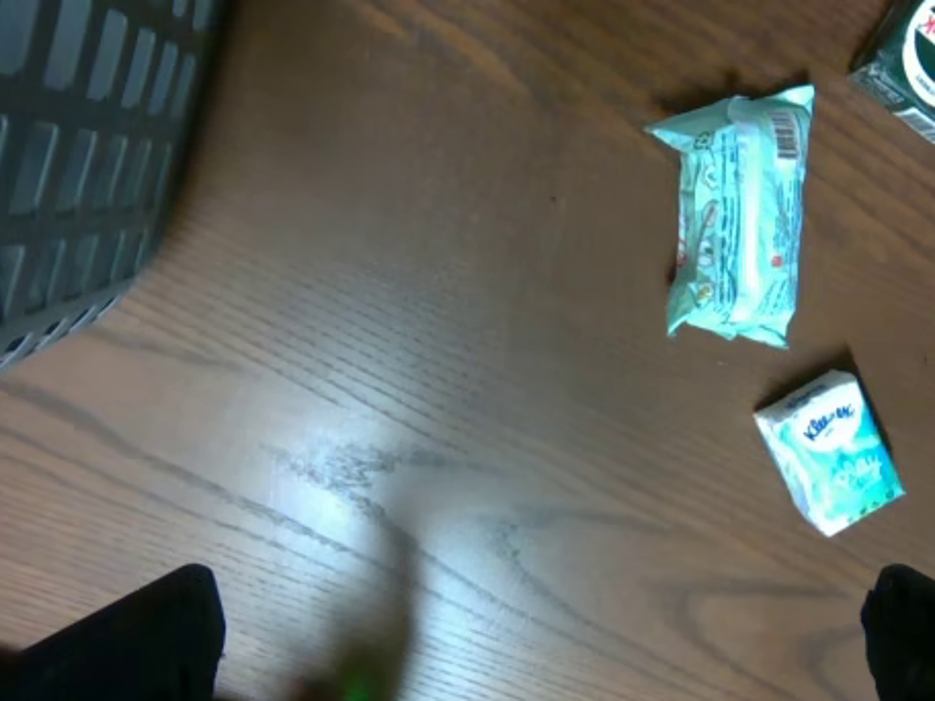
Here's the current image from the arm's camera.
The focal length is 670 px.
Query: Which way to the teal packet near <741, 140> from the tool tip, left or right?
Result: right
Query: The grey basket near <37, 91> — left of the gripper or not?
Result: yes
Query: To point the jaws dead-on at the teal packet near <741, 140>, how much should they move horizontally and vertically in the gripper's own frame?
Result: right 9.1 cm / up 3.4 cm
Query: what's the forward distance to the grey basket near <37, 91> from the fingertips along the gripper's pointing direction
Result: 11.2 cm
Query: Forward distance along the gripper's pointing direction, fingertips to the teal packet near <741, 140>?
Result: 24.4 cm
